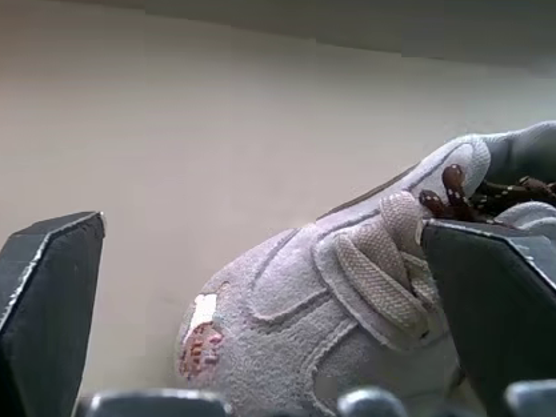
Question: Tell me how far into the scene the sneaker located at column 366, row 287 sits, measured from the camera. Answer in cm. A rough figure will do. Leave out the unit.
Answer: 15

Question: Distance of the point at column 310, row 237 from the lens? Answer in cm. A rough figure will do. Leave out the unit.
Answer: 16

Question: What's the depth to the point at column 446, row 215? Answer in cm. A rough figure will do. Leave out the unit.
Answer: 15

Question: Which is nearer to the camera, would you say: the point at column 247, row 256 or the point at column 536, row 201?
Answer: point at column 536, row 201

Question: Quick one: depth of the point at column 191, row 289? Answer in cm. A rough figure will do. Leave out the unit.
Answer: 18

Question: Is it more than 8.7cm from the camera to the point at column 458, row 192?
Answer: Yes.

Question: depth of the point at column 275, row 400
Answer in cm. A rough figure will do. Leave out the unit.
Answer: 13

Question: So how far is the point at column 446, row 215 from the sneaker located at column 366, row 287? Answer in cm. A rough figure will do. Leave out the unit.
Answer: 3

